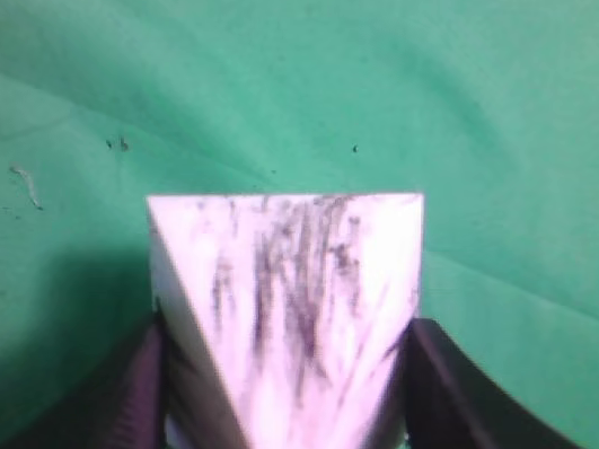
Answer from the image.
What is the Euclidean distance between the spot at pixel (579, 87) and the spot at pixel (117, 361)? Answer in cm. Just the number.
21.9
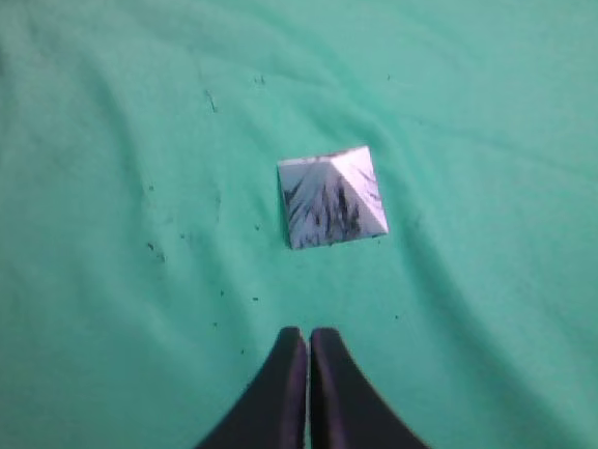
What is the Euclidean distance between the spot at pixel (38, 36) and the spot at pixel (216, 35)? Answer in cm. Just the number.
12.7
